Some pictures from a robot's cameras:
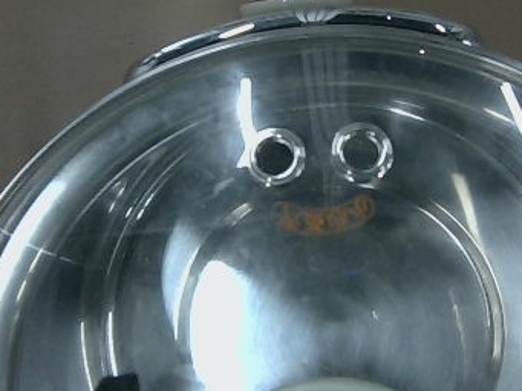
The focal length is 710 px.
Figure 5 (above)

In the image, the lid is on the right.
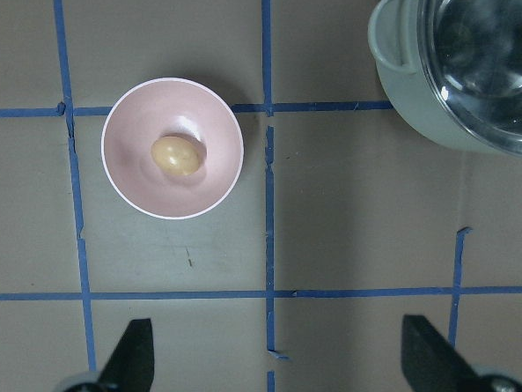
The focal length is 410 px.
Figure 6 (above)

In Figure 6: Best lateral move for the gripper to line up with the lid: right.
